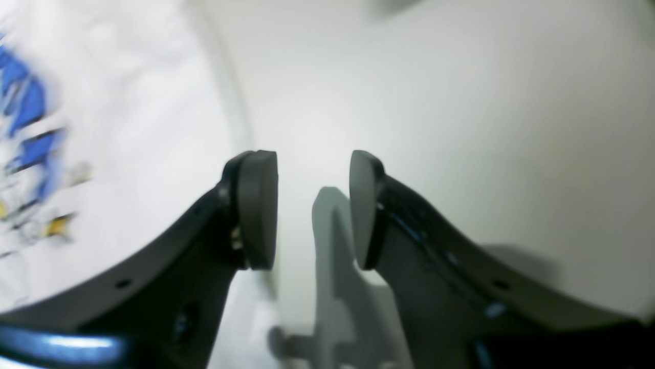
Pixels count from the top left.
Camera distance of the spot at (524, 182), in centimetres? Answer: ~13.7 centimetres
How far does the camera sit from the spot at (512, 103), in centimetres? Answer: ~14.3 centimetres
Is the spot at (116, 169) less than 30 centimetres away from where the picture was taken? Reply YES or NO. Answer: YES
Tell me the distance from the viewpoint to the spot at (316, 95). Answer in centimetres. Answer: ~16.4 centimetres
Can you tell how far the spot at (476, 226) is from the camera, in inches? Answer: ~5.4 inches
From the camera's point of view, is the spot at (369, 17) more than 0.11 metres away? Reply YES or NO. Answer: YES
